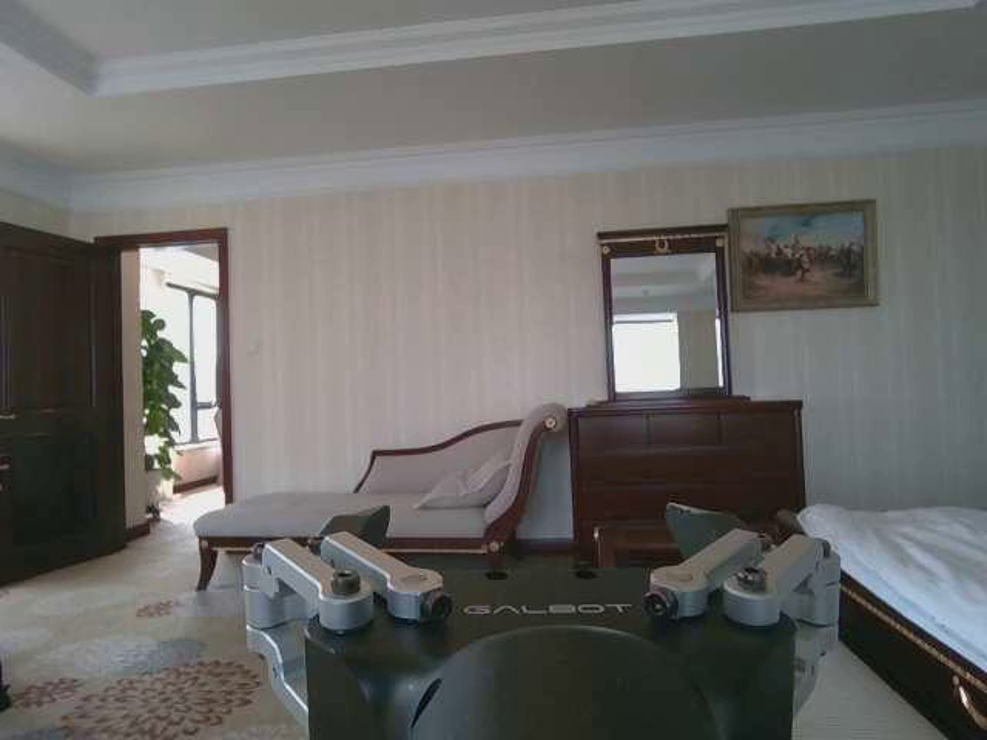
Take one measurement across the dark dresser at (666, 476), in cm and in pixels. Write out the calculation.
Real size ≈ 111.9 cm
Edges: (572, 482), (802, 468)
Apparent size = sqrt((802 - 572)^2 + (482 - 468)^2) = 230 px
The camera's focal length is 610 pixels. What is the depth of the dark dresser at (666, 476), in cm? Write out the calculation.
Distance from the camera = focal length * real size / apparent size = 610 * 111.9 / 230 = 296.8 cm
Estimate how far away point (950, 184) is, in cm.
336.2
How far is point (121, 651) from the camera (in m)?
2.311
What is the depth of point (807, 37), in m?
2.624
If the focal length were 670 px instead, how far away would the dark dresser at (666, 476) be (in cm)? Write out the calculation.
Distance from the camera = focal length * real size / apparent size = 670 * 111.9 / 230 = 326.0 cm
